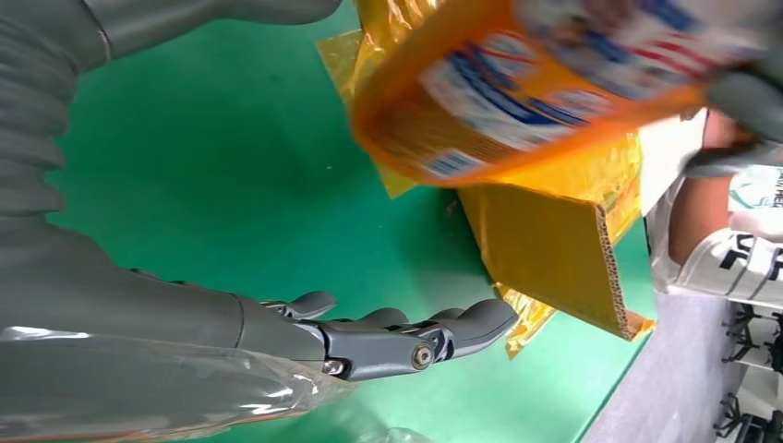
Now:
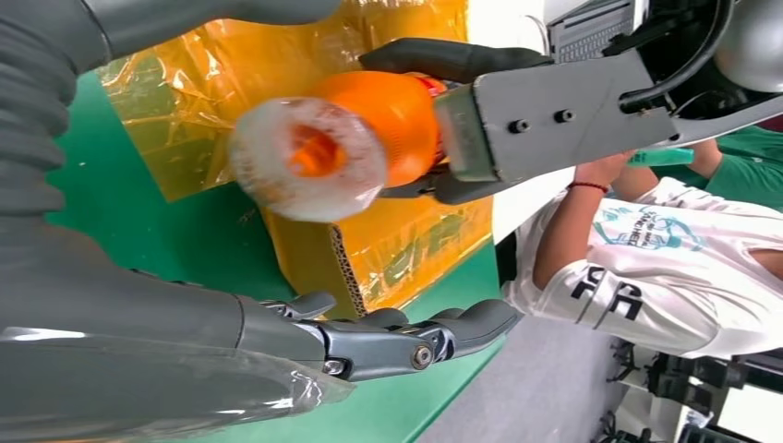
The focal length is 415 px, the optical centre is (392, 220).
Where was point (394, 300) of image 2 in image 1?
hidden
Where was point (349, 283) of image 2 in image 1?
[603, 259]
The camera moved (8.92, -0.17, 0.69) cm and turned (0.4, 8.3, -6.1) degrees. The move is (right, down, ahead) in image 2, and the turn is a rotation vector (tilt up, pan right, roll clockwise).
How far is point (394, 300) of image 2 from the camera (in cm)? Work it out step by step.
Same point in image 1: hidden, so can't triangulate
Estimated depth: about 36.1 cm
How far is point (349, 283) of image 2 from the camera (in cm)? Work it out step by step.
Same point in image 1: (603, 259)
Lens distortion: small
With the camera's turn undone = (603, 259) rotated by (-0.4, -8.3, 6.1) degrees = (527, 277)
Shift in x = 527 - 349 = 178 px
Pixels from centre = 527 - 392 = 135 px
Depth = (focal length * move right - pixels from centre * move ahead) / shift = (415 * 8.92 - 135 * 0.69) / 178 = (3701.8 - 93.15) / 178 = 3608.65 / 178 = 20.3 cm
